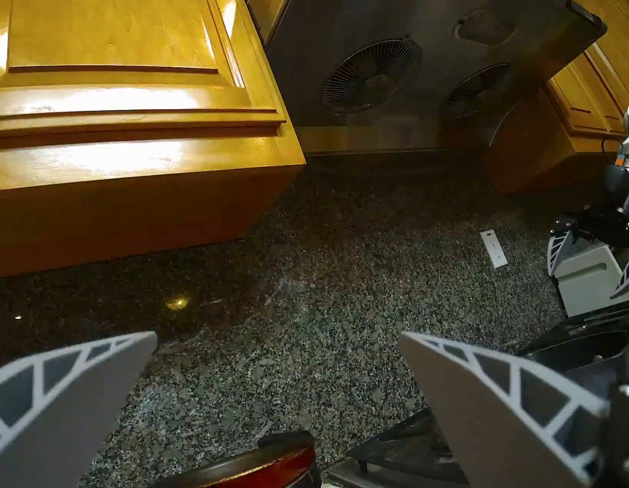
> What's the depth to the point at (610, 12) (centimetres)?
about 146.7 cm
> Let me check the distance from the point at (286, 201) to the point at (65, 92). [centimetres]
about 51.0 cm
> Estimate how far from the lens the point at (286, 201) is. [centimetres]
about 81.9 cm
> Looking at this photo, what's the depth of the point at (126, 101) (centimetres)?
about 39.5 cm
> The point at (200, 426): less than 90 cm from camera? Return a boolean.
true
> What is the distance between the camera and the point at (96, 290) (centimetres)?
about 57.6 cm
